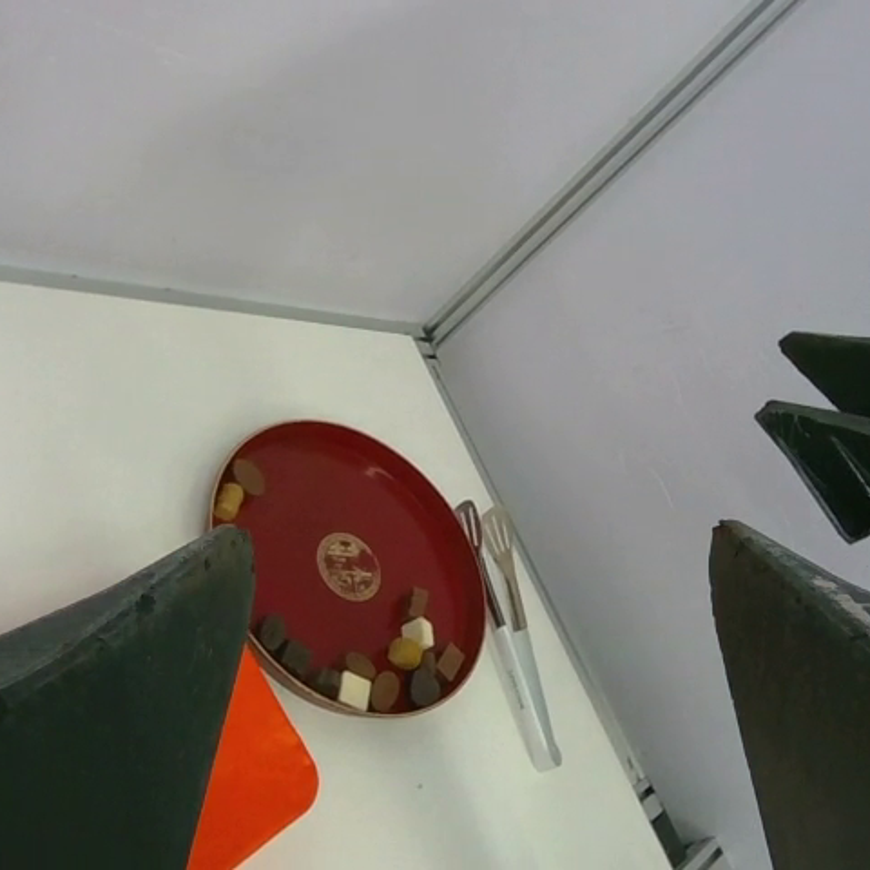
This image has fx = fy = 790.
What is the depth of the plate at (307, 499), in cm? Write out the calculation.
Physical size ≈ 29.2 cm
Edge pixels: (304, 420), (408, 712)
Size in the image = √((408 - 304)² + (712 - 420)²) = 310 px
Depth = focal length × physical size / size in the image = 790 × 29.2 / 310 = 74.4 cm
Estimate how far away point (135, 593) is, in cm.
10.4
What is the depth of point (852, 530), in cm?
39.4
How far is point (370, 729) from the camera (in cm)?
64.7
